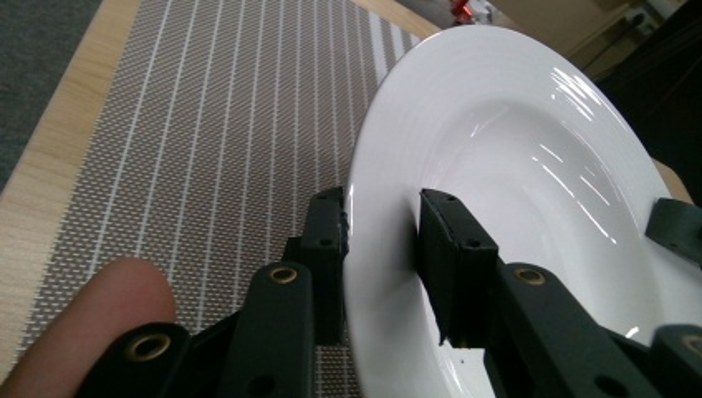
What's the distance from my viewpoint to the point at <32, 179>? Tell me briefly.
I'd say 0.129 m.
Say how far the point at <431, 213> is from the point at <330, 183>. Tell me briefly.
I get 0.117 m.
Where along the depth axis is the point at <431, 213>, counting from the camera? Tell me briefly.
Depth: 0.089 m.
